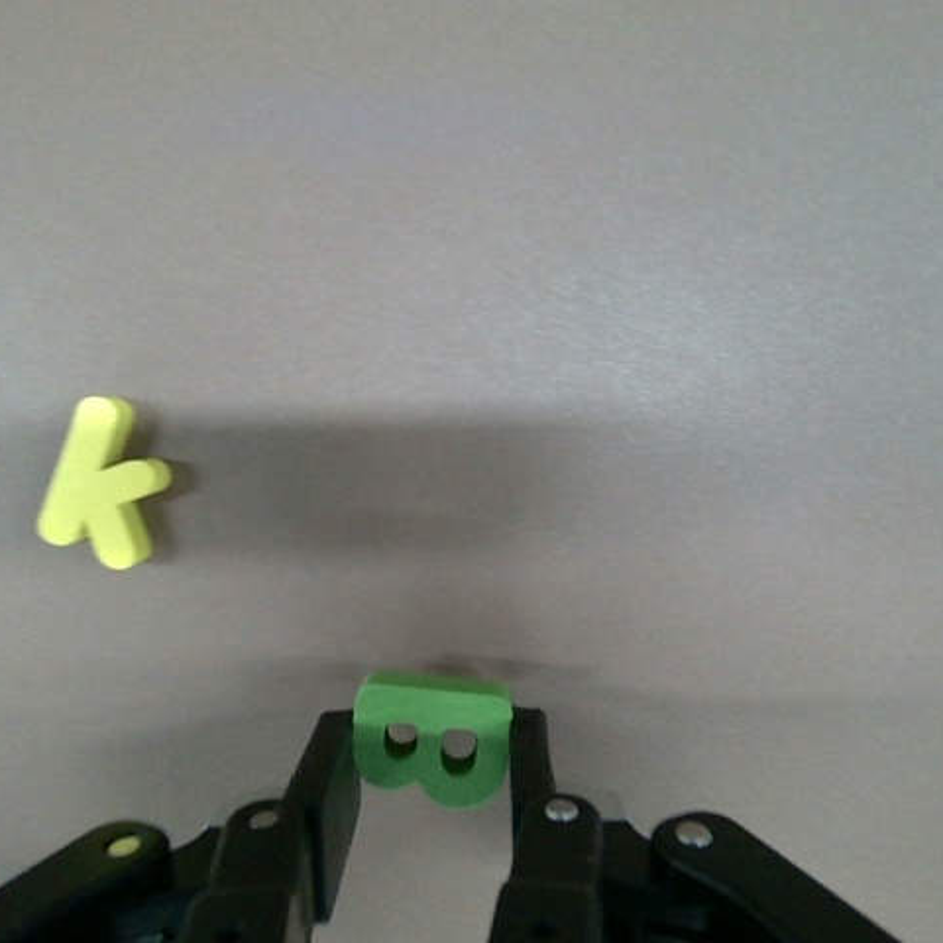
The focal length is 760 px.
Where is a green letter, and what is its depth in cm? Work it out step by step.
Location: (433, 737)
Endpoints: (423, 791), (439, 680)
Size in pixels = √((439 - 423)² + (791 - 680)²) = 112 px
Real size ≈ 2.2 cm
Distance from the camera = focal length × real size / size in pixels = 760 × 2.2 / 112 = 14.9 cm
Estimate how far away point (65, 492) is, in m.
0.160
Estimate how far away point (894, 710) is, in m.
0.169
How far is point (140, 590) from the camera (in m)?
0.169
